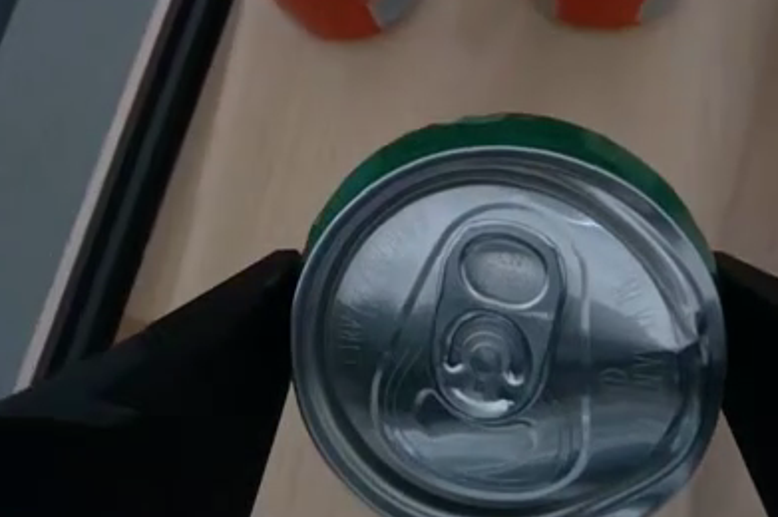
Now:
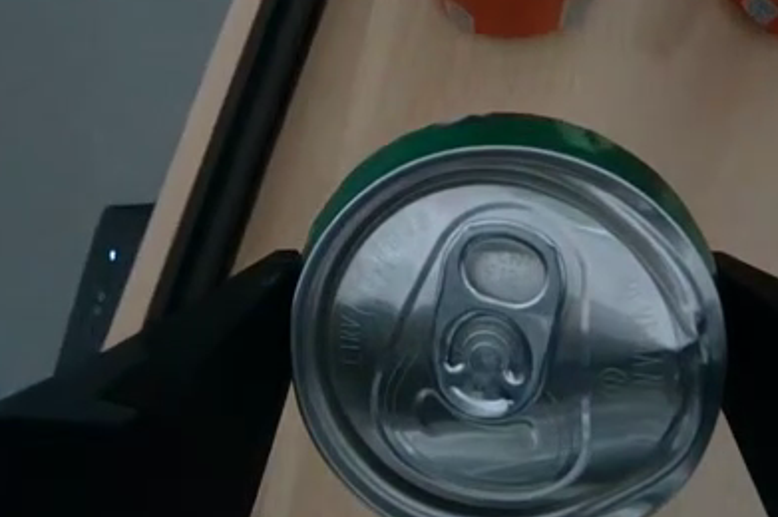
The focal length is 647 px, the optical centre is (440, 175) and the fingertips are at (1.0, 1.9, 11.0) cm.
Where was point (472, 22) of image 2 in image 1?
[310, 28]
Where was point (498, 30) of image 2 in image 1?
[333, 34]
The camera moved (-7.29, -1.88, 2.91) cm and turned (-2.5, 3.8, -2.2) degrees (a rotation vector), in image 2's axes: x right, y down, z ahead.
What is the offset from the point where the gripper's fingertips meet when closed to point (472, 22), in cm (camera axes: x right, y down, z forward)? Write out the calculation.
In image 1: (310, 28)
Lens distortion: small
With the camera's turn undone = (310, 28) rotated by (2.5, -3.8, 2.2) degrees = (269, -10)
Shift in x = 269 − 472 = -203 px
Pixels from centre = 269 − 440 = -171 px
Depth = (focal length × move right − pixels from centre × move ahead) ÷ shift = (647 × (-7.29) − (-171) × 2.91) ÷ (-203) = (-4716.63 − (-497.61)) ÷ (-203) = -4219.02 ÷ (-203) = 20.8 cm
Right of the camera = (x − centre x) × depth ÷ focal length = (472 − 440) × 20.8 ÷ 647 = 1.0 cm
Down from the camera = (y − centre y) × depth ÷ focal length = (22 − 175) × 20.8 ÷ 647 = -4.9 cm
From the fingertips = (right, down, depth) − fingertips = (1.0, -4.9, 20.8) − (1.0, 1.9, 11.0) = (0.0, -6.8, 9.8) cm
Between the fingers? no
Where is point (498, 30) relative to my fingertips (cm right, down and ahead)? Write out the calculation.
In image 1: (333, 34)
Lens distortion: small
With the camera's turn undone = (333, 34) rotated by (2.5, -3.8, 2.2) degrees = (293, -3)
Shift in x = 293 − 498 = -205 px
Pixels from centre = 293 − 440 = -147 px
Depth = (focal length × move right − pixels from centre × move ahead) ÷ shift = (647 × (-7.29) − (-147) × 2.91) ÷ (-205) = (-4716.63 − (-427.77)) ÷ (-205) = -4288.86 ÷ (-205) = 20.9 cm
Right of the camera = (x − centre x) × depth ÷ focal length = (498 − 440) × 20.9 ÷ 647 = 1.9 cm
Down from the camera = (y − centre y) × depth ÷ focal length = (30 − 175) × 20.9 ÷ 647 = -4.7 cm
From the fingertips = (right, down, depth) − fingertips = (1.9, -4.7, 20.9) − (1.0, 1.9, 11.0) = (0.9, -6.6, 9.9) cm
Between the fingers? no
